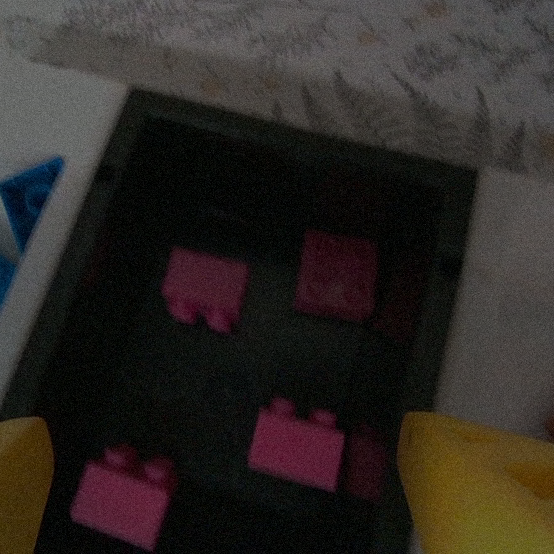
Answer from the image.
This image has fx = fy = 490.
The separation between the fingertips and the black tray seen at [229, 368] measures 12.1 cm.
